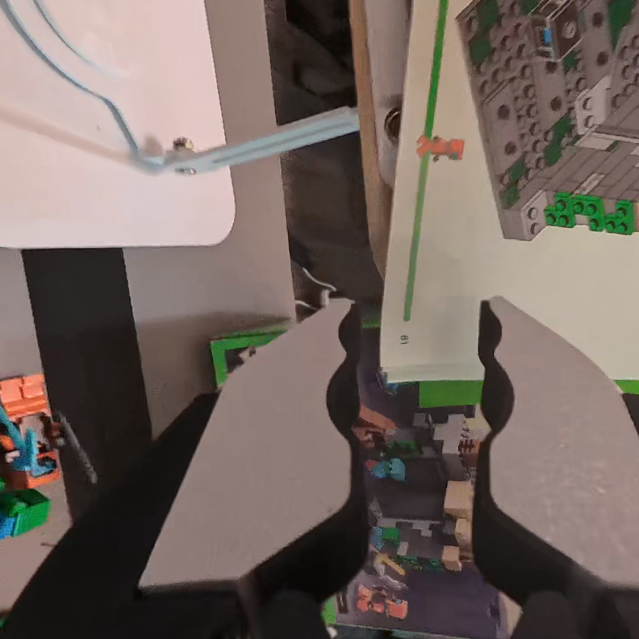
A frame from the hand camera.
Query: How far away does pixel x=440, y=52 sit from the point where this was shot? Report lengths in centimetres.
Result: About 13.0 cm.
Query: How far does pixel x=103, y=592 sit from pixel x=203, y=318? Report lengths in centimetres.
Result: Just about 26.0 cm.
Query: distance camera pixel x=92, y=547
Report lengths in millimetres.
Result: I'd estimate 73 mm.
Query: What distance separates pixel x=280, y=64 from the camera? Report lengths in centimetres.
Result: Somewhere near 167.3 cm.
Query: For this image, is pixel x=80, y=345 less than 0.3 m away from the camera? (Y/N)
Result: Y.
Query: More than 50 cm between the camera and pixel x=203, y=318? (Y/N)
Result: N.
